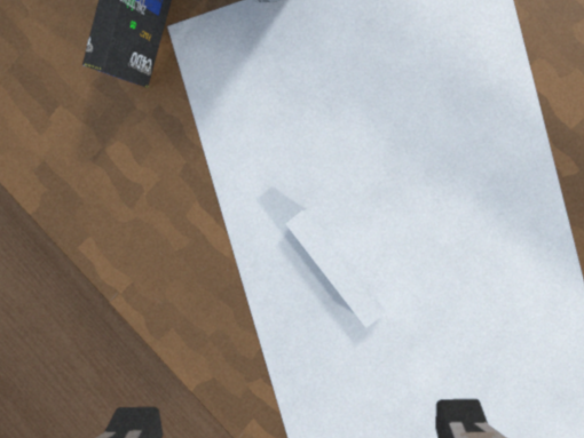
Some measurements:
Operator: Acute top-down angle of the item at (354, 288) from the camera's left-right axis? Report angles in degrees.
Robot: 52 degrees
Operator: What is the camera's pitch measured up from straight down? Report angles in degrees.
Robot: 12 degrees
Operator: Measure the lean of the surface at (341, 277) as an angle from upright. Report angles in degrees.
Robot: 90 degrees
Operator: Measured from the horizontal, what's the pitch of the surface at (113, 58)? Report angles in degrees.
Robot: 90 degrees
